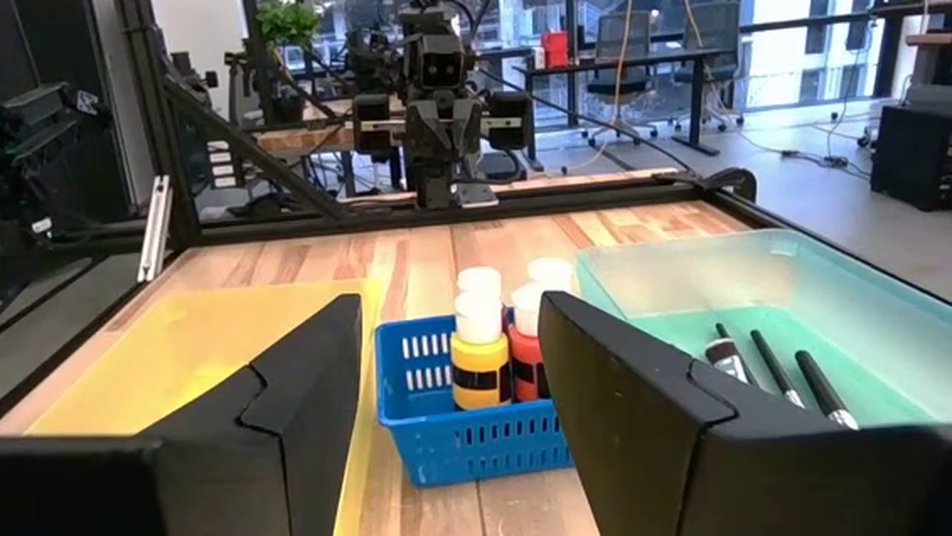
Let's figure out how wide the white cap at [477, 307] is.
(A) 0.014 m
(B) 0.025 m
(B) 0.025 m
